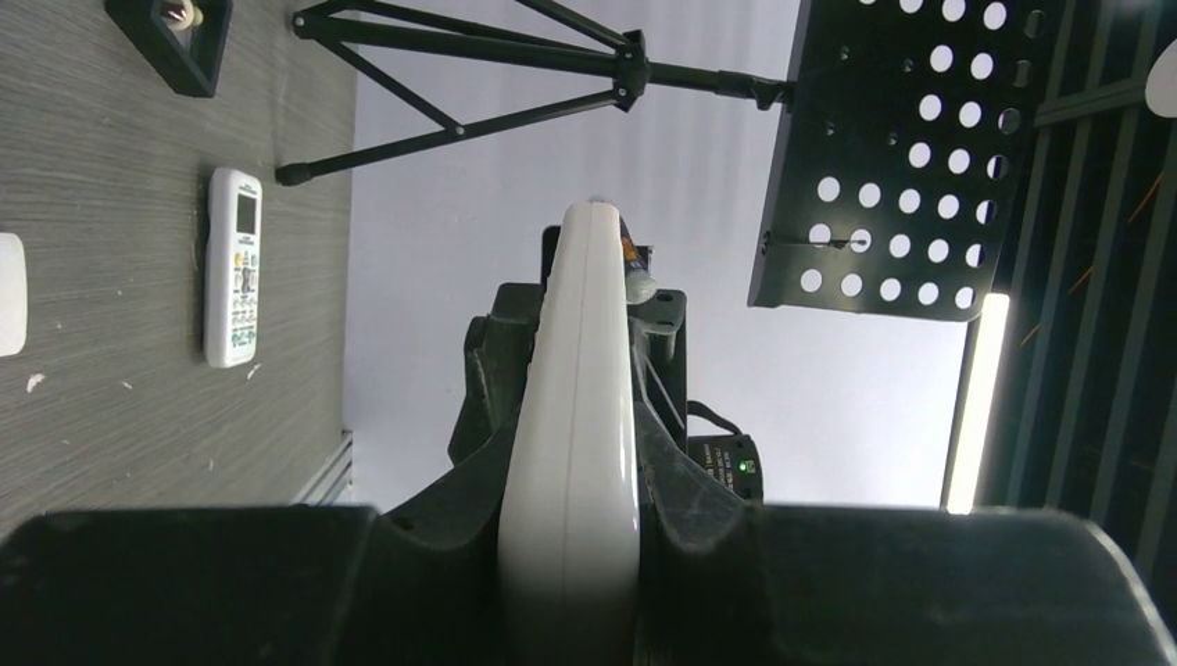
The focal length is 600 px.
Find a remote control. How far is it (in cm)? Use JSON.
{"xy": [235, 188], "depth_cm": 39.2}
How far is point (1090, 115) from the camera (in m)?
1.98
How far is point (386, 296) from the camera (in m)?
0.79
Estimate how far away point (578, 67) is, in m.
0.53
